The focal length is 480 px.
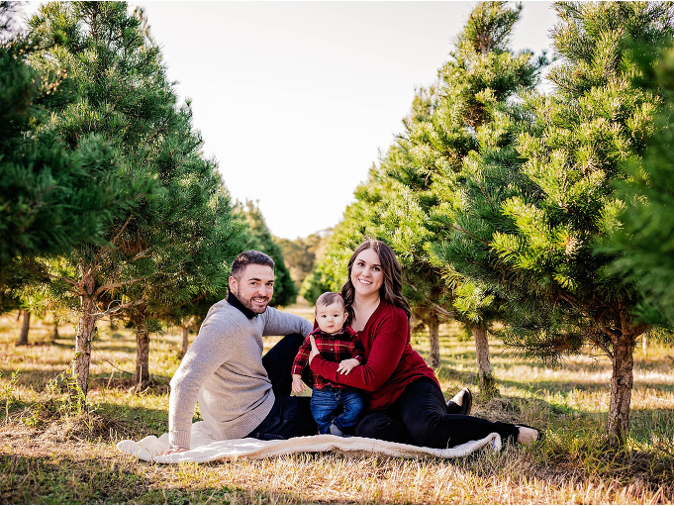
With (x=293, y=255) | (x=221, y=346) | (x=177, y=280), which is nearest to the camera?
(x=221, y=346)

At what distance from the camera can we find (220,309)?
4114 mm

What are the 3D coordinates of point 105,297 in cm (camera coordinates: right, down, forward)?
(-352, 68, 737)

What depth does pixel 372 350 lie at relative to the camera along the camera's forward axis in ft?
13.1

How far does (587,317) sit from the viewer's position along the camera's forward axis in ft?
14.0

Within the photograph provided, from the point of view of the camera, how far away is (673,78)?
203cm

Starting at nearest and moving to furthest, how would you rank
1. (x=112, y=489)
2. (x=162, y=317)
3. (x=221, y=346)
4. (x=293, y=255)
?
(x=112, y=489) → (x=221, y=346) → (x=162, y=317) → (x=293, y=255)

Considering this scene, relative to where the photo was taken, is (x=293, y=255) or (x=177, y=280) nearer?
(x=177, y=280)

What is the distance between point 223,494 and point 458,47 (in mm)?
7368

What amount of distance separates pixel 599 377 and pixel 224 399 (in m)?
8.60

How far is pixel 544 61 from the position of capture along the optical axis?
7.26 metres

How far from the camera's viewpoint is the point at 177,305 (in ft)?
23.1

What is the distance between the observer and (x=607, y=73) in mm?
3963

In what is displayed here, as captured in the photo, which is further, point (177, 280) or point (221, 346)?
point (177, 280)

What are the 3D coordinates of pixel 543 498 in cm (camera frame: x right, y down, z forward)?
(134, 159, 309)

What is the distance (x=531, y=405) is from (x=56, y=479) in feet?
17.9

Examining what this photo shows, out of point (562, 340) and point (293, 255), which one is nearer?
point (562, 340)

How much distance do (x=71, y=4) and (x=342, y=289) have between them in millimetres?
4248

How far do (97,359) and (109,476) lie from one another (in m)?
8.91

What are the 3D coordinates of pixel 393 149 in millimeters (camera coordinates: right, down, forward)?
(1217, -2234, 10298)

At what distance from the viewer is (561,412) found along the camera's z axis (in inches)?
246

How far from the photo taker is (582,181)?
11.4ft

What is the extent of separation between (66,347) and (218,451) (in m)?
12.1
